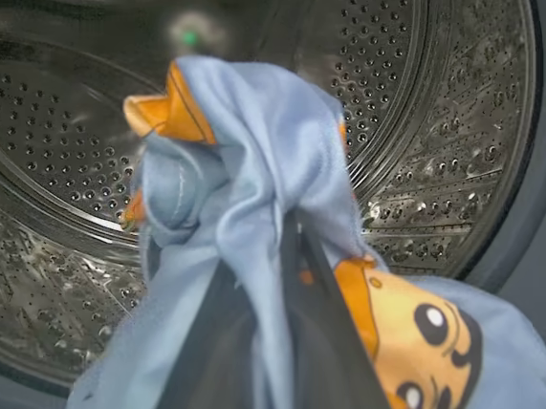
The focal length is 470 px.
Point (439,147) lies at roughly 19.0 in from the camera.
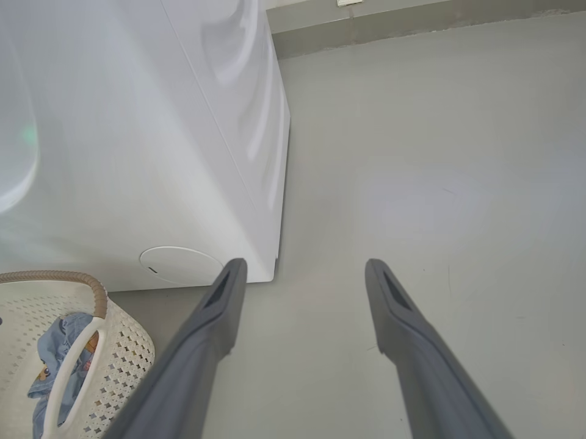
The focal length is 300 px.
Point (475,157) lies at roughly 19.3 in from the camera.
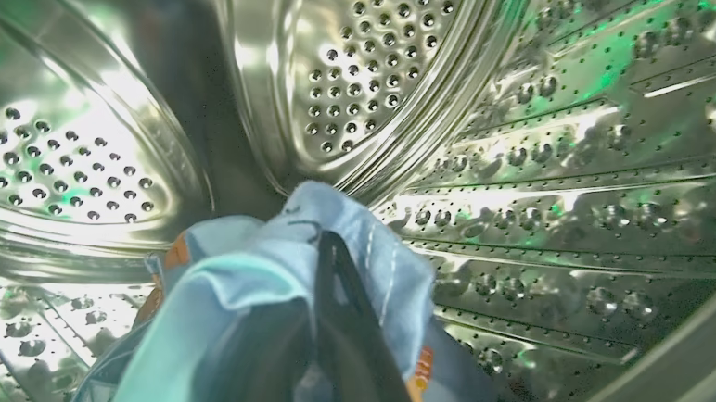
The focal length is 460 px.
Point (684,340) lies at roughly 5.2 in from the camera.
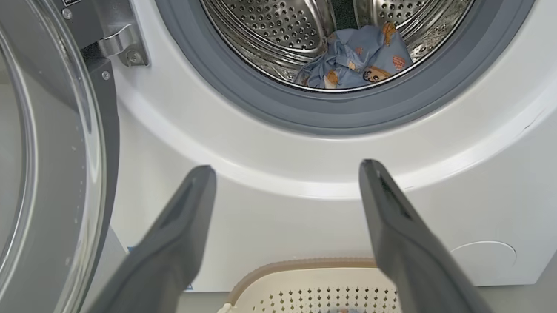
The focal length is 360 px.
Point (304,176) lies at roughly 17.0 in from the camera.
